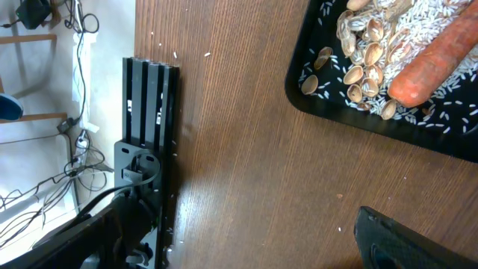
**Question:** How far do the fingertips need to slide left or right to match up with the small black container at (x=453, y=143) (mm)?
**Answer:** For the small black container at (x=453, y=143): 197 mm right.

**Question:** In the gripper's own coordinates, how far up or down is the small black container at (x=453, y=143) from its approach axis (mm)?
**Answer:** The gripper's vertical error to the small black container at (x=453, y=143), expressed in its own frame, is 31 mm down.

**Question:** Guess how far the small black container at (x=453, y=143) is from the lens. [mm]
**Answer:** 220 mm.

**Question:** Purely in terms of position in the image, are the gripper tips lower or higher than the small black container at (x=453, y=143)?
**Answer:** In the image, the gripper tips appear lower than the small black container at (x=453, y=143).

